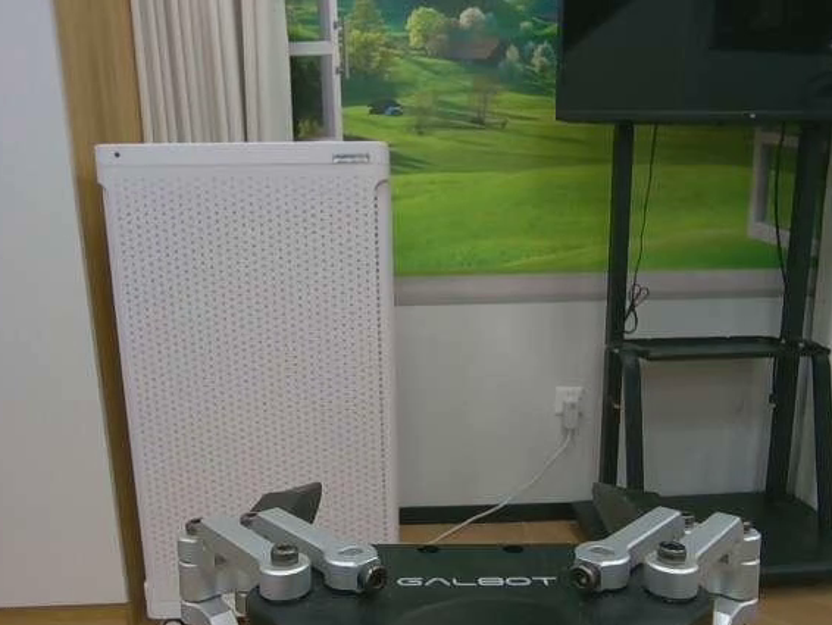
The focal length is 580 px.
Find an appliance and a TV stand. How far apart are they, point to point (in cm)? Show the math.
Appliance: pixel (250, 368), depth ≈ 117.8 cm
TV stand: pixel (787, 537), depth ≈ 153.4 cm
Difference in the image plane ≈ 140.1 cm
Depth difference = 153.4 - 117.8 = 35.6 cm
Straight-line distance = √(difference in the image plane² + depth difference²) = √(140.1² + 35.6²) = 144.6 cm
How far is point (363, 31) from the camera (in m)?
1.539
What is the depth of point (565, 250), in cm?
167.3
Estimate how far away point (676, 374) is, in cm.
175.7
